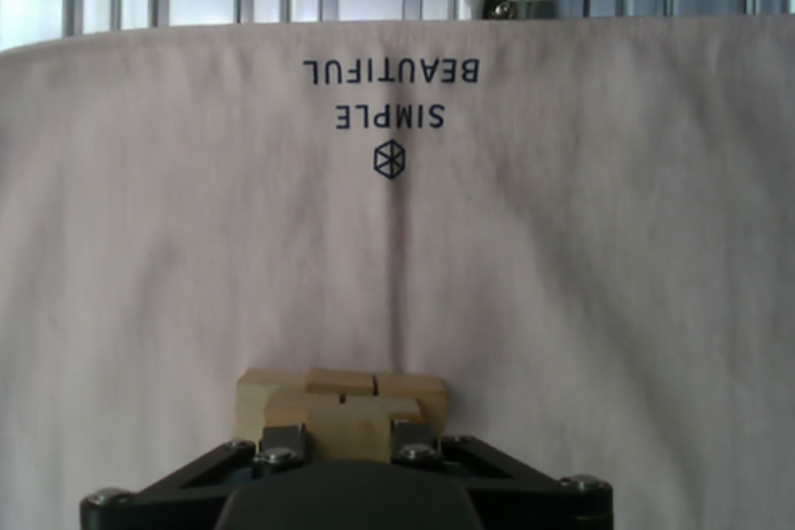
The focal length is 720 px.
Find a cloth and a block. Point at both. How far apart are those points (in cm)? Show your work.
Cloth: pixel (132, 231), depth ≈ 34.2 cm
Block: pixel (317, 379), depth ≈ 32.8 cm
Offset in the image plane ≈ 11.0 cm
Depth offset = 34.2 - 32.8 = 1.4 cm
Total distance = √(offset in the image plane² + depth offset²) = √(11.0² + 1.4²) = 11.1 cm
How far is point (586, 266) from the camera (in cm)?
34.6
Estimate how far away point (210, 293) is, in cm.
34.4
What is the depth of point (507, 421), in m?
0.347
